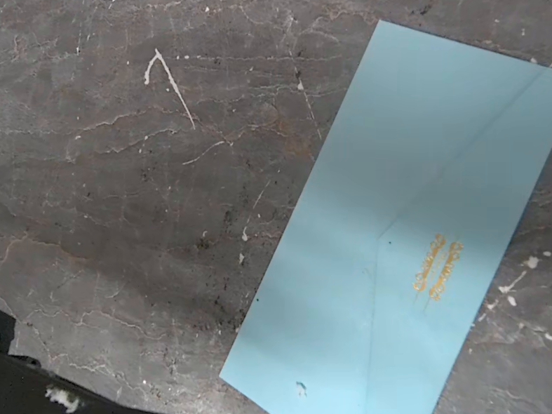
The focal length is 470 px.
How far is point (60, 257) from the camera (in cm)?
34.5
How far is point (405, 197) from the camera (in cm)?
25.7
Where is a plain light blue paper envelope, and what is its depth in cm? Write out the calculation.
Location: (450, 118)
Edges: (297, 204), (486, 290)
Apparent size = √((486 − 297)² + (290 − 204)²) = 208 px
True size ≈ 10.8 cm
Distance from the camera = focal length × true size ÷ apparent size = 470 × 10.8 ÷ 208 = 24.4 cm
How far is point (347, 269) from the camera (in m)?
0.262
